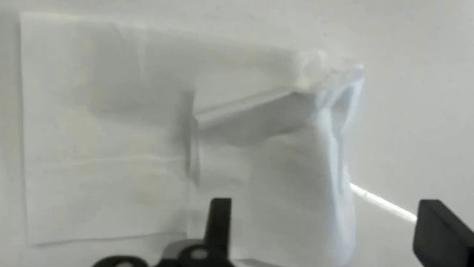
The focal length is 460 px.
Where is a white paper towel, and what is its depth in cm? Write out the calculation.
Position in the image: (179, 117)
Opposite edges: (24, 127), (341, 156)
Size in the image = √((341 - 24)² + (156 - 127)²) = 318 px
True size ≈ 12.4 cm
Depth = focal length × true size / size in the image = 460 × 12.4 / 318 = 17.9 cm
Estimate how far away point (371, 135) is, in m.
0.203
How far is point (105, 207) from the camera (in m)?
0.175
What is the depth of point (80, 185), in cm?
16.9
